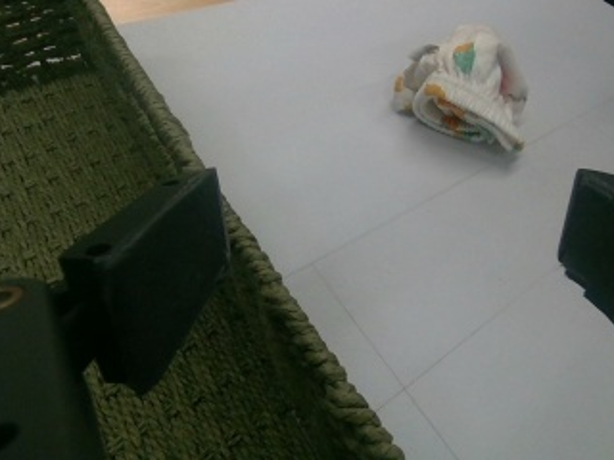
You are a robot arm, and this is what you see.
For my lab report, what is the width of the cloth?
102 mm
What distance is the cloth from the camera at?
303 mm
